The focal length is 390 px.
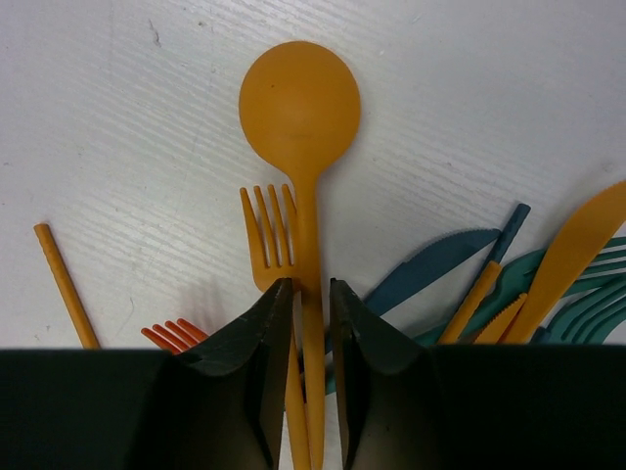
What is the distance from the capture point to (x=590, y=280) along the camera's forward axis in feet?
0.477

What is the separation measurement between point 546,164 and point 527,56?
0.125 ft

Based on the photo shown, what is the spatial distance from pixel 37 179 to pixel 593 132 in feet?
0.680

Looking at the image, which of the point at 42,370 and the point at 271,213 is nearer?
the point at 42,370

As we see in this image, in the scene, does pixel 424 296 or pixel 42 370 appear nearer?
pixel 42 370

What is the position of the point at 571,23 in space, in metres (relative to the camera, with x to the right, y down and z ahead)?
(0.086, -0.069, 0.125)

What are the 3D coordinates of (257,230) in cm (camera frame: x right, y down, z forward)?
(-2.0, -0.1, 14.6)

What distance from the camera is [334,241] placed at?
150 millimetres

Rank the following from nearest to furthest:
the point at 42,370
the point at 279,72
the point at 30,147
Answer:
the point at 42,370 → the point at 279,72 → the point at 30,147

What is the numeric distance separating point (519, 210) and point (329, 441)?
0.428 feet

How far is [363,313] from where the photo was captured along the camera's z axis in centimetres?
10.3

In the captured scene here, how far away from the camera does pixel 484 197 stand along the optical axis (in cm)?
14.3

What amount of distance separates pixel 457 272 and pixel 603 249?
2.11 inches

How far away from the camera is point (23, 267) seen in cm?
16.0

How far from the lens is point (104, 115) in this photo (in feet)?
0.462

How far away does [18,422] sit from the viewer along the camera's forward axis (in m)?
0.031

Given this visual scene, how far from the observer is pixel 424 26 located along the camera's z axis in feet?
0.418

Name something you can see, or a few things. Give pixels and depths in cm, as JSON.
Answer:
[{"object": "orange spoon", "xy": [299, 98], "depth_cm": 12.4}]
